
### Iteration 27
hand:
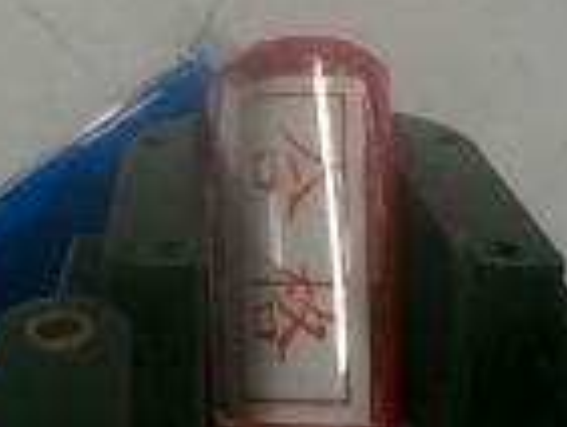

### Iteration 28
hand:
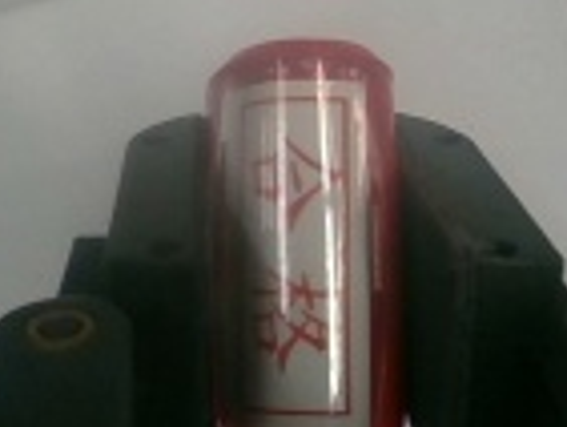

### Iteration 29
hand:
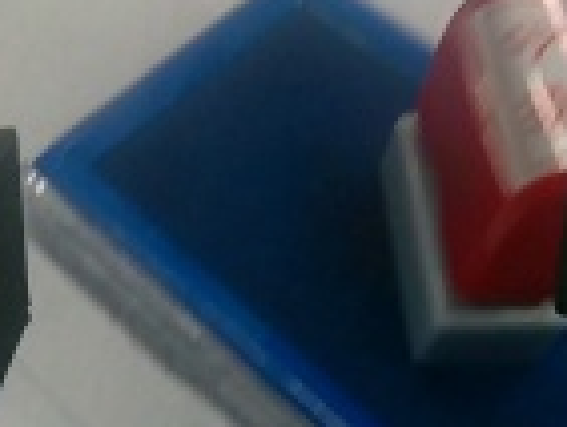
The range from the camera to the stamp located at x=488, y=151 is 14.4 cm.
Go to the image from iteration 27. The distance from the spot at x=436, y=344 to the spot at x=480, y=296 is 0.8 cm.
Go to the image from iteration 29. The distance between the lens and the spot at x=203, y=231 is 16.8 cm.
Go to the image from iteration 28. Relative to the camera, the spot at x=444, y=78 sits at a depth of 14.3 cm.
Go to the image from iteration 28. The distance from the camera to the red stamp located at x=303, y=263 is 8.8 cm.
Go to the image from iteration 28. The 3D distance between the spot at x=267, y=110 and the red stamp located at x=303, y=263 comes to 1.6 cm.
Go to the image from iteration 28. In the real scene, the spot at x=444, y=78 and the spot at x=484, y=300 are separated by 7.3 cm, point to point.
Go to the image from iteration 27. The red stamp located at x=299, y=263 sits 8.9 cm from the camera.
